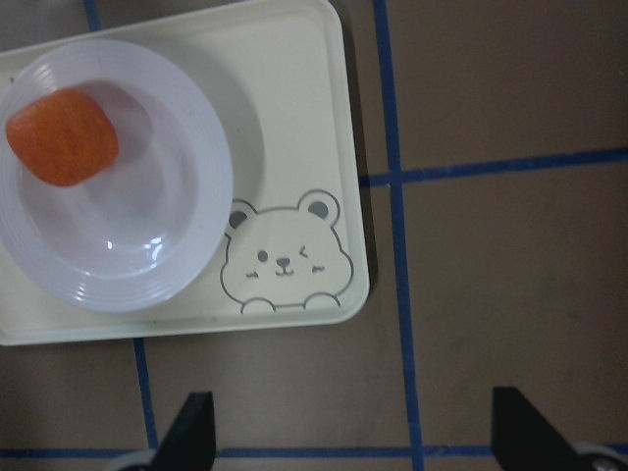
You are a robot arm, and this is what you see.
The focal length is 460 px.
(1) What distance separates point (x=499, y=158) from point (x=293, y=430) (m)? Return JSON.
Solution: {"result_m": 0.290}
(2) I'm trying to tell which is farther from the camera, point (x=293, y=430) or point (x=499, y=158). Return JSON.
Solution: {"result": "point (x=293, y=430)"}
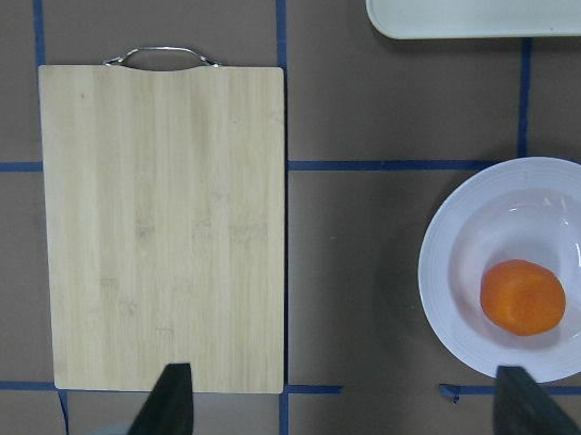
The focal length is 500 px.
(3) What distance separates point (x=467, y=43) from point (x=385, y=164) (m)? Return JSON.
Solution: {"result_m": 0.142}
